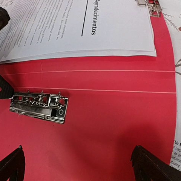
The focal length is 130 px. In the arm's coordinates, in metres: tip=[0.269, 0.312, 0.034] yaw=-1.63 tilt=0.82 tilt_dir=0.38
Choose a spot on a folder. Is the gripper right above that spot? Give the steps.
Folder: pixel (106, 124)
Where the gripper would land: (88, 150)
Offset right in the picture ≈ 0.019 m
Offset up in the picture ≈ 0.025 m
Picture right, in the arm's axes = (cos(yaw), sin(yaw)) = (cos(-1.63), sin(-1.63)) = (-0.059, -0.998)
Picture up, in the arm's axes = (-sin(yaw), cos(yaw)) = (0.998, -0.059)
Move = offset right × picture right + offset up × picture up = 0.019 × (-0.059, -0.998) + 0.025 × (0.998, -0.059) = (0.024, -0.020) m
New position = tip + move = (0.269, 0.312) + (0.024, -0.020) = (0.293, 0.292) m
Length of the move = √(0.024² + (-0.020)²) = 0.031 m
Lined up (within 0.02 m)? 0.031 ≥ 0.02, so no
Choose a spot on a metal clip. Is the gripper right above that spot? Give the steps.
Metal clip: pixel (40, 107)
Where the gripper would land: (88, 150)
Offset right in the picture ≈ -0.055 m
Offset up in the picture ≈ 0.046 m
Picture right, in the arm's axes = (cos(yaw), sin(yaw)) = (cos(-1.63), sin(-1.63)) = (-0.059, -0.998)
Picture up, in the arm's axes = (-sin(yaw), cos(yaw)) = (0.998, -0.059)
Move = offset right × picture right + offset up × picture up = -0.055 × (-0.059, -0.998) + 0.046 × (0.998, -0.059) = (0.049, 0.052) m
New position = tip + move = (0.269, 0.312) + (0.049, 0.052) = (0.318, 0.364) m
Length of the move = √(0.049² + 0.052²) = 0.071 m
Lined up (within 0.02 m)? 0.071 ≥ 0.02, so no
